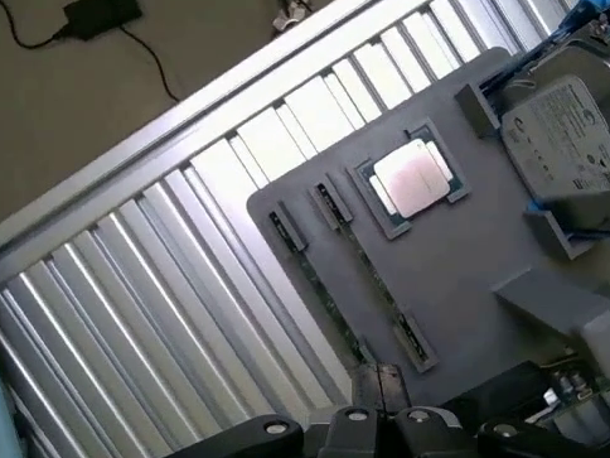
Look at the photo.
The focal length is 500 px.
Question: Which is closer to where the photo was taken from, the point at [396, 351] or the point at [116, 64]?
[A] the point at [116, 64]
[B] the point at [396, 351]
Answer: [B]

Question: What is the true 3D distance from the gray holder at [475, 294] to the CPU at [412, 177]?
[A] 93 mm
[B] 173 mm
[C] 605 mm
[D] 324 mm
Answer: [A]

Question: At what distance from the camera does the point at [182, 396] appear?
[A] 725 mm
[B] 182 mm
[C] 363 mm
[D] 1449 mm
Answer: [C]

